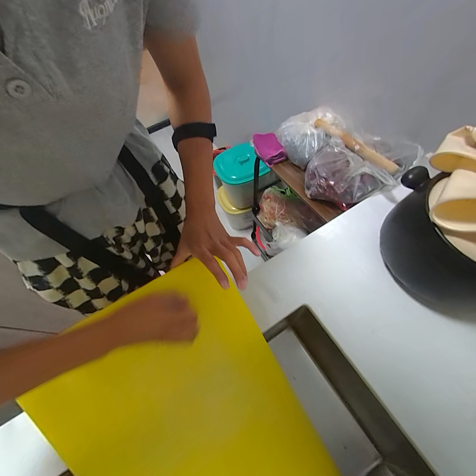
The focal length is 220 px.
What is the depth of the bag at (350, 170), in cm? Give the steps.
Edge pixels: (304, 180), (395, 181)
True size ≈ 24.3 cm
Apparent size = √((395 − 304)² + (181 − 180)²) = 91 px
Depth = focal length × true size / apparent size = 220 × 24.3 / 91 = 58.7 cm
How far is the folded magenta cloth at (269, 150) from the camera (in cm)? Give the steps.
Edge pixels: (257, 133), (276, 164)
True size ≈ 11.5 cm
Apparent size = √((276 − 257)² + (164 − 133)²) = 36 px
Depth = focal length × true size / apparent size = 220 × 11.5 / 36 = 70.3 cm
